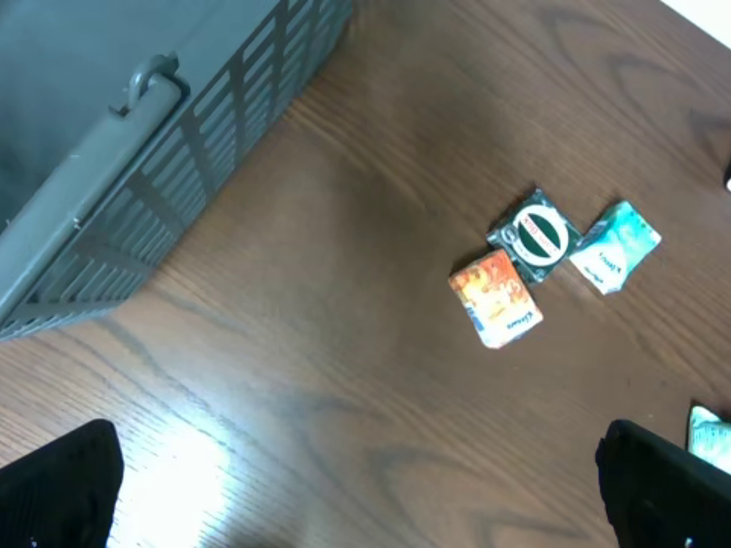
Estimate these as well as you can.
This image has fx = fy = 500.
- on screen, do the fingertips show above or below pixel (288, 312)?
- Below
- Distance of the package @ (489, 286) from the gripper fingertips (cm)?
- 35.4 centimetres
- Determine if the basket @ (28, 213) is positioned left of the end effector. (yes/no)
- Yes
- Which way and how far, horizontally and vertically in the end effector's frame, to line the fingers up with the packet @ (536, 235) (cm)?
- Right 16.4 centimetres, down 9.3 centimetres
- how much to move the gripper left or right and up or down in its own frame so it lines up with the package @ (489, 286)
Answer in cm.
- Right 11.6 centimetres, down 12.6 centimetres
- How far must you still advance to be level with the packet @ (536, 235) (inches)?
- 13.7 inches
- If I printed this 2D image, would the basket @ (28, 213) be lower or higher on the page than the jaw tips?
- Higher
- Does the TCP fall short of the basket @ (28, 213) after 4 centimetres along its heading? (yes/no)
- Yes
